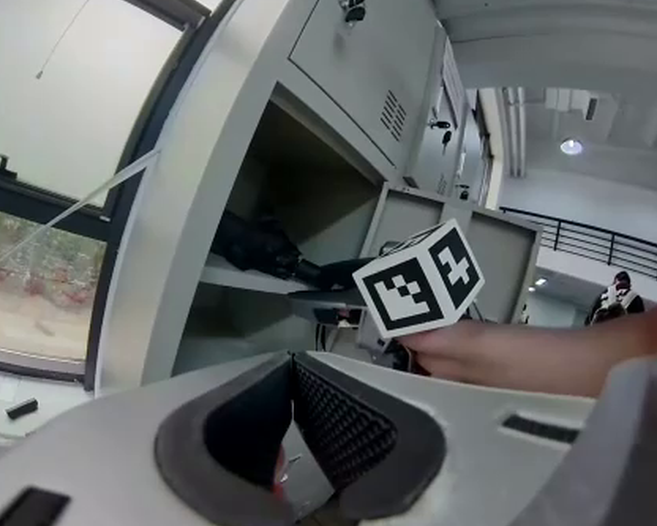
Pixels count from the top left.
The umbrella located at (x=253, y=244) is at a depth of three hundred forty-seven millimetres.
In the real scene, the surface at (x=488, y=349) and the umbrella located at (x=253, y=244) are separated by three hundred fifteen millimetres, point to point.
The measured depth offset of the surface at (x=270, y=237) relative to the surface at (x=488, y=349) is one hundred seventy-one millimetres.
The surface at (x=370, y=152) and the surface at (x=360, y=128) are thirty-nine millimetres apart.
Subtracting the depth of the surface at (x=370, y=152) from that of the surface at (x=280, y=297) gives one hundred seventy-eight millimetres.
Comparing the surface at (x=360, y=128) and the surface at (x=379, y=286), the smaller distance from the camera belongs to the surface at (x=379, y=286).
